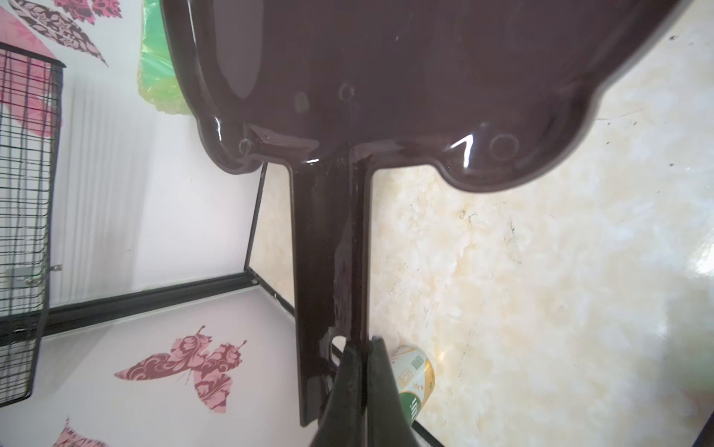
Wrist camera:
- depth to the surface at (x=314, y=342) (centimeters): 10.1
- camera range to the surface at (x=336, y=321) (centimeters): 9.9
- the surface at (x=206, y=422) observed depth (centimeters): 35.8
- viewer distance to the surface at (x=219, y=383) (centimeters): 41.6
